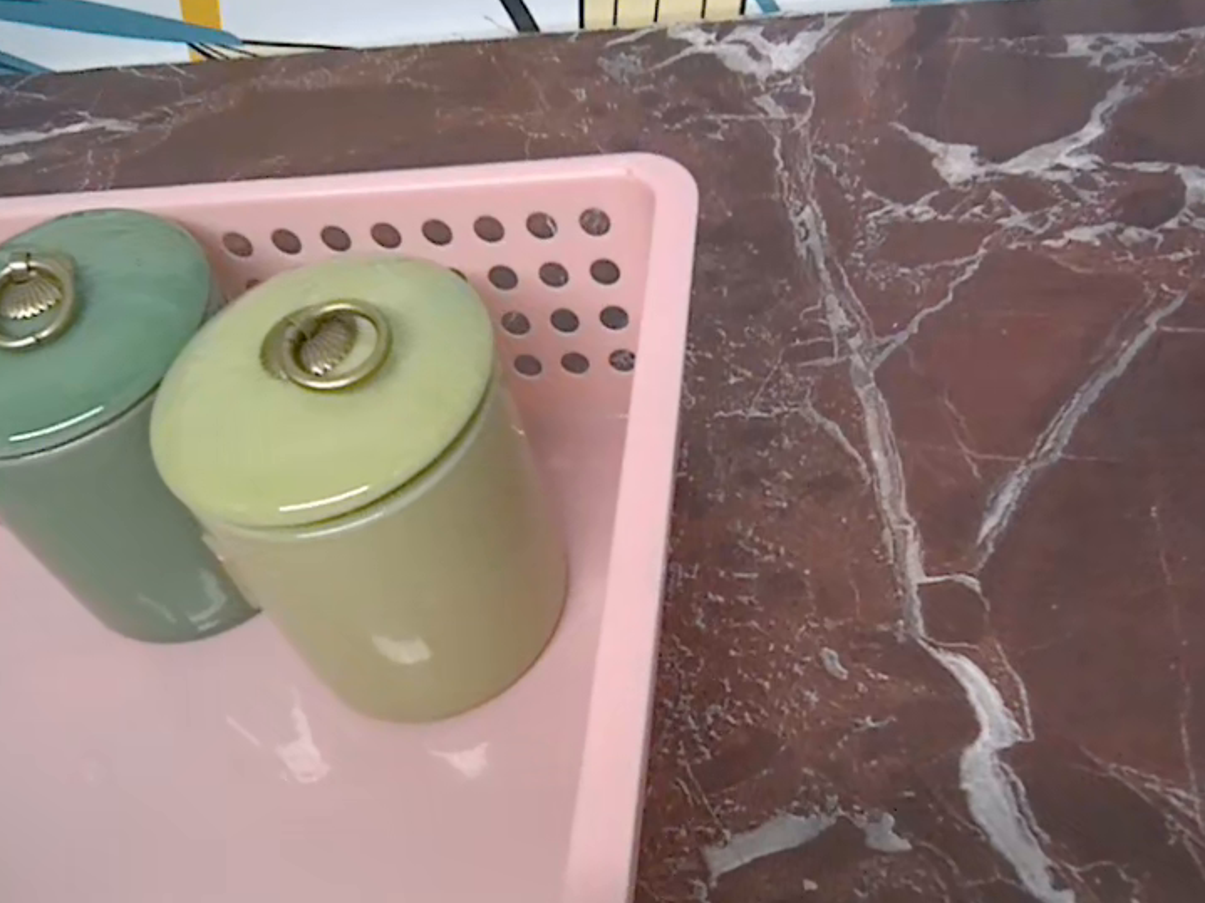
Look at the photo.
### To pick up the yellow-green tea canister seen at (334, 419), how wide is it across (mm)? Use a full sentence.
Width-wise, the yellow-green tea canister seen at (334, 419) comes in at 73 millimetres.

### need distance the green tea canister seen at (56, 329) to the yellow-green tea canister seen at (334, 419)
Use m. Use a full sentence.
Taking depth into account, the green tea canister seen at (56, 329) and the yellow-green tea canister seen at (334, 419) are 0.083 metres apart.

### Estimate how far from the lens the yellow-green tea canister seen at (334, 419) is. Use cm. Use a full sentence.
The depth of the yellow-green tea canister seen at (334, 419) is 23.8 centimetres.

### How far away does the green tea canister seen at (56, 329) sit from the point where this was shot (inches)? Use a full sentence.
Relative to the camera, the green tea canister seen at (56, 329) sits at a depth of 10.5 inches.

